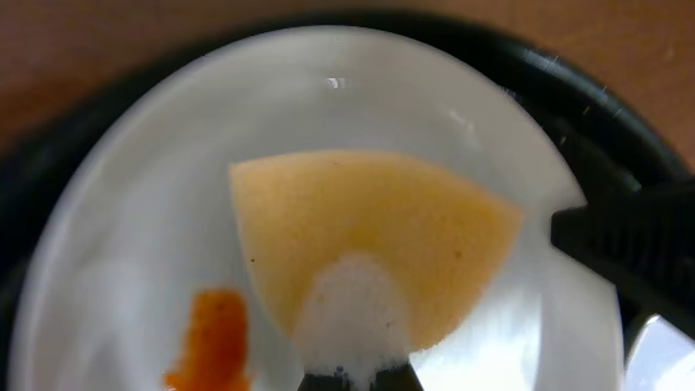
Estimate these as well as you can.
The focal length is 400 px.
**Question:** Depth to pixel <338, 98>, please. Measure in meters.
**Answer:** Roughly 0.150 m

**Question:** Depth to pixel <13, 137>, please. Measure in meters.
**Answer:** Roughly 0.119 m

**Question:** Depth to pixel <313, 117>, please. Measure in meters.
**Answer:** Roughly 0.147 m

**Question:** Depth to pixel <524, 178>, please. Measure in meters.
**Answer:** Roughly 0.164 m

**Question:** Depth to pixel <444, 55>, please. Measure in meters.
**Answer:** Roughly 0.155 m

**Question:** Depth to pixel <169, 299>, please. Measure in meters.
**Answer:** Roughly 0.119 m

